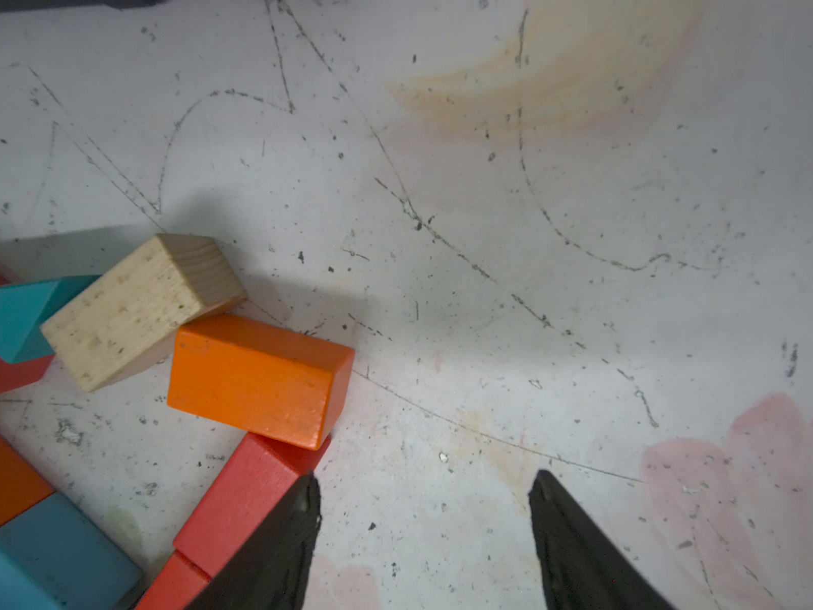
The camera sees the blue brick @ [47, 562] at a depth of 0.150 metres.
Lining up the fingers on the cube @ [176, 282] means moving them 0.088 metres to the left and 0.039 metres up.
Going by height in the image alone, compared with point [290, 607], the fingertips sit higher.
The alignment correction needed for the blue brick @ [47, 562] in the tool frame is 0.165 metres to the left and 0.076 metres down.
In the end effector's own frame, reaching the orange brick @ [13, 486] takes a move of 0.190 metres to the left, 0.056 metres down and 0.042 metres forward.
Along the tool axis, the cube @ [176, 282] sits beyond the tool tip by 0.048 metres.
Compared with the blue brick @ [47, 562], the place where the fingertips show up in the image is higher.
